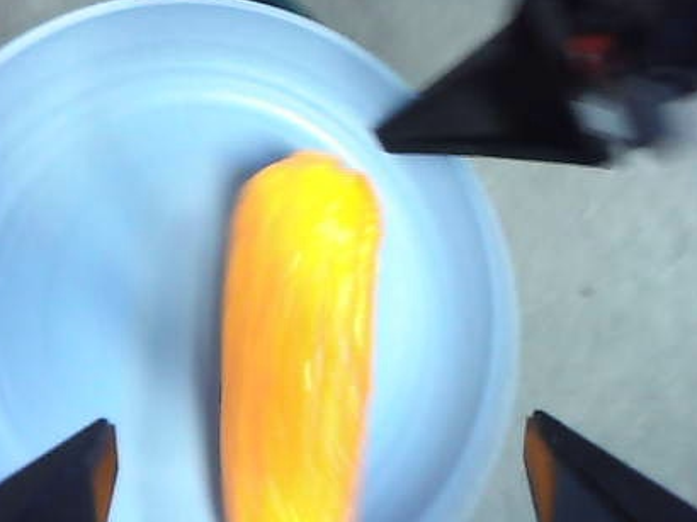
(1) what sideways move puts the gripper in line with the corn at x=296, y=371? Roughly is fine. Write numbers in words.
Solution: Left nine millimetres.
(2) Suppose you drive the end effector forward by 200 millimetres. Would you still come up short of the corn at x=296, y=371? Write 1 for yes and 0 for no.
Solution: 0
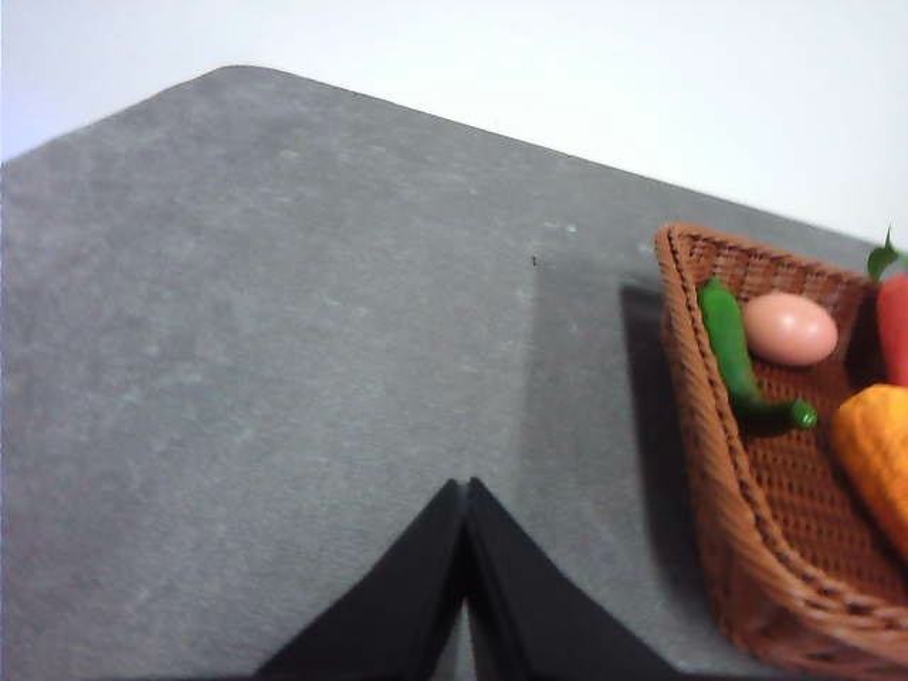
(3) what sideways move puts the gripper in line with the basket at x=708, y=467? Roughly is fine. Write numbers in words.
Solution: Right eighty-nine millimetres.
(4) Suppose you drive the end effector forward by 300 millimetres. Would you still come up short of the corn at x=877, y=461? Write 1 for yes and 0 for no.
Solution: 0
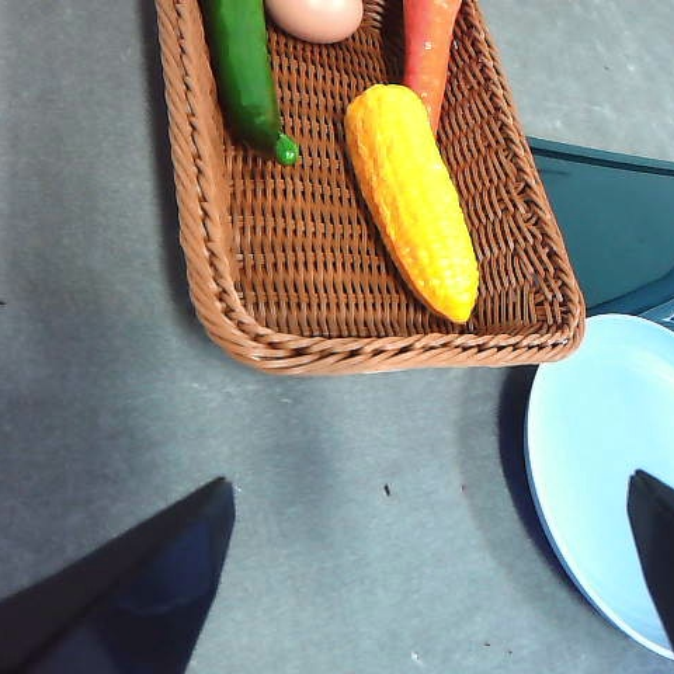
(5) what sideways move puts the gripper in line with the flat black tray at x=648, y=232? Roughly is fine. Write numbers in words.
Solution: Right one hundred sixty-nine millimetres.
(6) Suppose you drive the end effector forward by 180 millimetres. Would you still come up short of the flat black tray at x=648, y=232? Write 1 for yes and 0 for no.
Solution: 1
